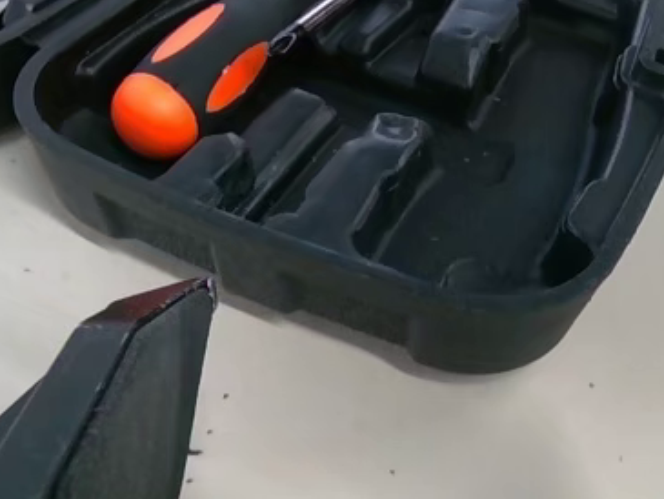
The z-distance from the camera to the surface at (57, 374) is 72 millimeters.
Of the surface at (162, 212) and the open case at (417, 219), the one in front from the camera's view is the surface at (162, 212).
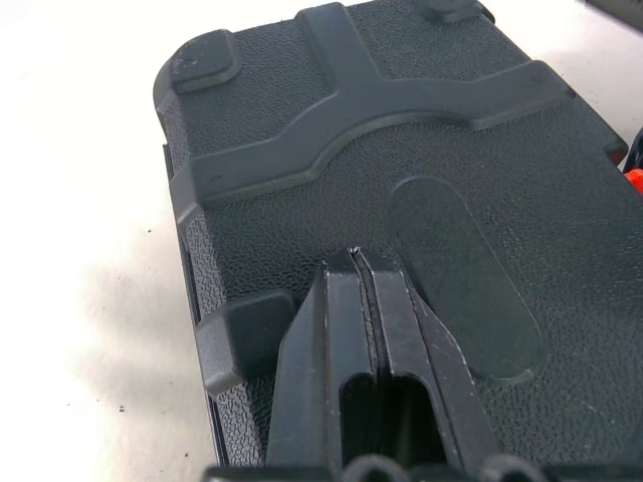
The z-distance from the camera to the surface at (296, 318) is 74 millimeters.
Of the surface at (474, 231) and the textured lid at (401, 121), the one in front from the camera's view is the surface at (474, 231).
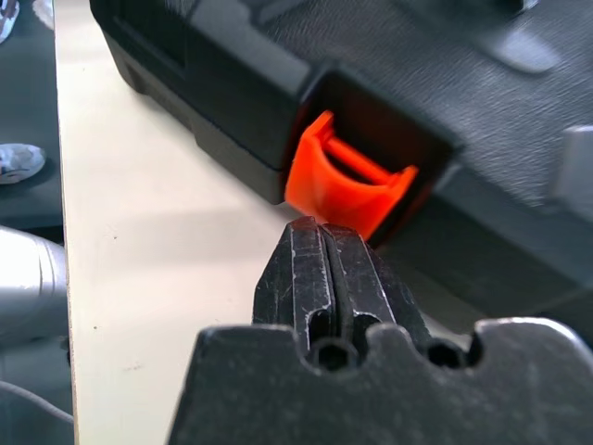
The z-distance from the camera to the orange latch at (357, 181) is 89 millimeters.
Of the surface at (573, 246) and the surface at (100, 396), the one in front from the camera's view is the surface at (573, 246).
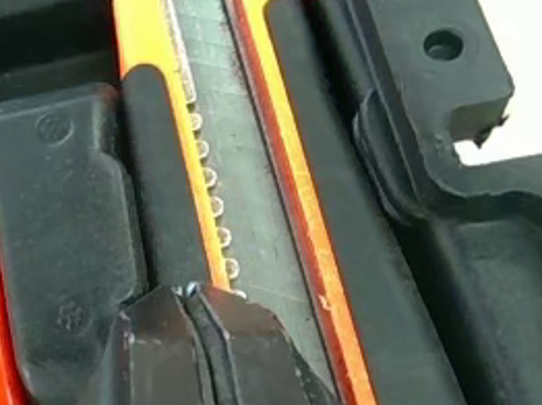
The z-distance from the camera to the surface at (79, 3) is 133 millimeters.
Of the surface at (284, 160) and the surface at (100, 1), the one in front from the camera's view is the surface at (284, 160).
